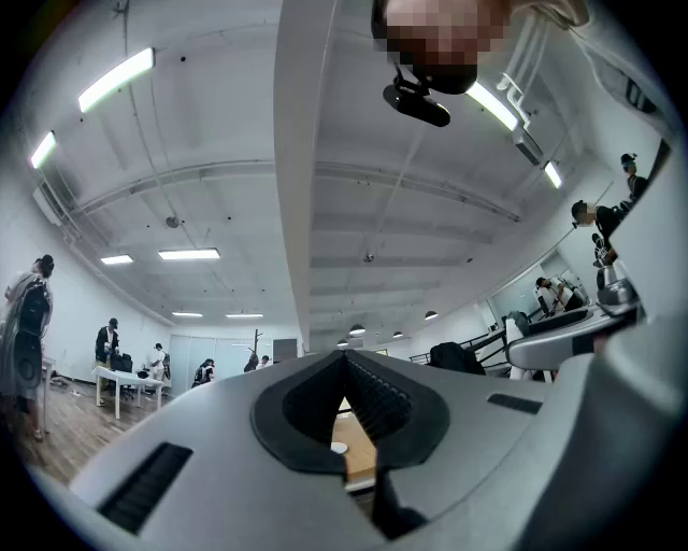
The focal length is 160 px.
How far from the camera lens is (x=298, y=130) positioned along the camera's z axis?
662 millimetres

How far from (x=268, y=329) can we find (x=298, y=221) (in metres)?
5.757

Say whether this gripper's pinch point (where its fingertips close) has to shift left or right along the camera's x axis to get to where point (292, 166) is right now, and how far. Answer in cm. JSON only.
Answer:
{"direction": "left", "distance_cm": 31.3}

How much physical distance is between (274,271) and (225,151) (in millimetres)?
3088

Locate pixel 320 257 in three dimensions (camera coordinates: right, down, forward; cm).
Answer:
(-59.9, -40.3, 398.1)

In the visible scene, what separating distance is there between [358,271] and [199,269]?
175.18 inches

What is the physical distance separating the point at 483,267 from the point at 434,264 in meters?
2.274

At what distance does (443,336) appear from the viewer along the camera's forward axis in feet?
21.270

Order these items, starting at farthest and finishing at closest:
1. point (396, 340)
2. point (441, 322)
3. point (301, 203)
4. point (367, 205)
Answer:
1. point (396, 340)
2. point (441, 322)
3. point (367, 205)
4. point (301, 203)

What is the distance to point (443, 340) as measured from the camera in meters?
6.404

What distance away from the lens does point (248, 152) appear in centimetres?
156.1

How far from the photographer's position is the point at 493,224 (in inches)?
139.65

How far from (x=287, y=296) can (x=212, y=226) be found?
3316mm

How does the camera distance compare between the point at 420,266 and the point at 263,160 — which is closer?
the point at 263,160

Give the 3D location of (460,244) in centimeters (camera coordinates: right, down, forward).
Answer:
(345.1, -87.3, 423.3)

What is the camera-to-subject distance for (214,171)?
166.1 centimetres

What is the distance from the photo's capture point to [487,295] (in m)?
5.413

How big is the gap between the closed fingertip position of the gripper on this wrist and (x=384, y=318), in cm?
813.7

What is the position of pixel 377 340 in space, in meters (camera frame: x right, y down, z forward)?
(1.622, 3.305, 7.640)

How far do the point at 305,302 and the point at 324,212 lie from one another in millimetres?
1640

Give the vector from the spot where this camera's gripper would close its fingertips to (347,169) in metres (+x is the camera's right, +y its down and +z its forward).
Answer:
(0.028, -1.460, 1.858)

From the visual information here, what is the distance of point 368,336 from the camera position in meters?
7.642

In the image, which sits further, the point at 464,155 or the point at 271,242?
the point at 271,242

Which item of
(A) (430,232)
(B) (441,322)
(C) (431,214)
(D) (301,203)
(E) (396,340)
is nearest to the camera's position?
(D) (301,203)

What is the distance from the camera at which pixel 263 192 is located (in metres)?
2.325

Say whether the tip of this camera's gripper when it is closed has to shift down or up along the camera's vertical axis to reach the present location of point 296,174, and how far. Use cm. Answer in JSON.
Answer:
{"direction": "up", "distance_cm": 65.7}
